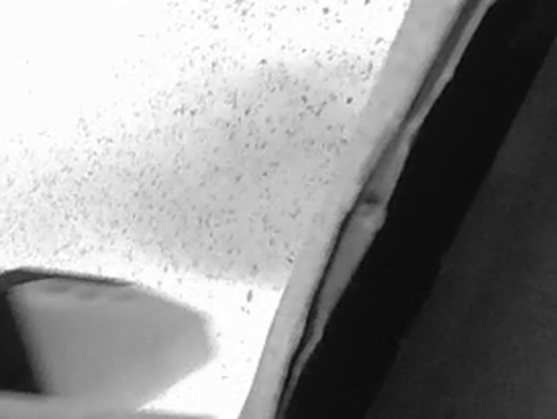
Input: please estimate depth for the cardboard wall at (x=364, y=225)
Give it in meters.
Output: Roughly 0.061 m from the viewpoint.
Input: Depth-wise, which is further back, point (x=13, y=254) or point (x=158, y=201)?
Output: I'd go with point (x=13, y=254).
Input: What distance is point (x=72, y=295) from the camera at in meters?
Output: Somewhere near 0.244 m.
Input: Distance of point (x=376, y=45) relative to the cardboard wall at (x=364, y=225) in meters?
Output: Somewhere around 0.269 m.
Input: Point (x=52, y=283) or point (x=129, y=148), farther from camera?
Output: Point (x=129, y=148) is farther.
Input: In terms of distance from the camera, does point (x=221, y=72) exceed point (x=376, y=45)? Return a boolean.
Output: True
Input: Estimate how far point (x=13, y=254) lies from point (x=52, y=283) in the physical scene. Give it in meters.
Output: 0.286 m
